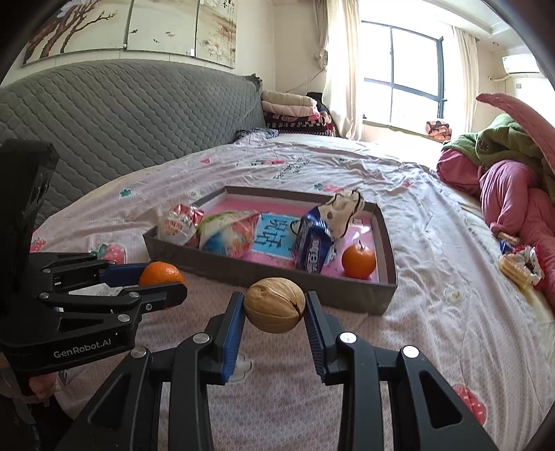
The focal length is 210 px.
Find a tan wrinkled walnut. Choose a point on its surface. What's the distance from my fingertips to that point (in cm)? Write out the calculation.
Where the fingertips would meet: at (277, 301), depth ≈ 12.9 cm
Tan wrinkled walnut: at (275, 305), depth ≈ 10.1 cm
Ahead = object depth − fingertip depth = 10.1 − 12.9 = -2.8 cm
Right of the fingertips ≈ -0.1 cm
Down from the fingertips ≈ -0.6 cm
Distance = √(ahead² + right² + down²) = √((-2.8)² + (-0.1)² + (-0.6)²) = 2.9 cm
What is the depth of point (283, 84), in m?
2.259
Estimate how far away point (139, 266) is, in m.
0.153
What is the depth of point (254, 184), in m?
0.509
